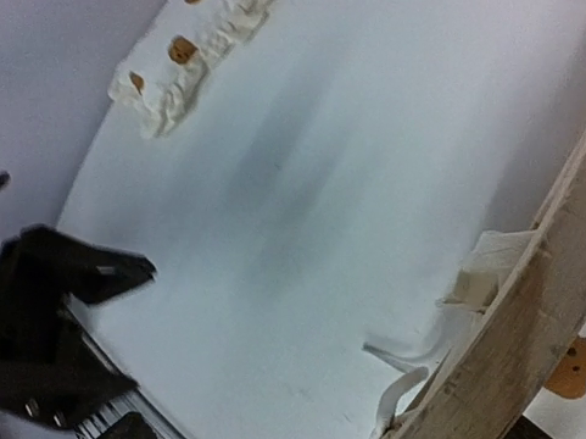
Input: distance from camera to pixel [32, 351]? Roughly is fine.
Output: 20 cm
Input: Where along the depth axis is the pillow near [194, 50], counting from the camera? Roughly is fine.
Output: 49 cm
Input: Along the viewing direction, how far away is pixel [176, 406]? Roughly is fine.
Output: 45 cm
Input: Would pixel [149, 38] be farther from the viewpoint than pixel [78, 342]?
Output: yes
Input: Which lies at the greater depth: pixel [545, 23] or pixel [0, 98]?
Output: pixel [0, 98]
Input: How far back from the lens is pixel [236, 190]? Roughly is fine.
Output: 47 cm
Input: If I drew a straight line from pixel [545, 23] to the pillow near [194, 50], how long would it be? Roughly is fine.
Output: 41 cm
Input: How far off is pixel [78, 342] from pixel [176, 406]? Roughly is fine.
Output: 27 cm
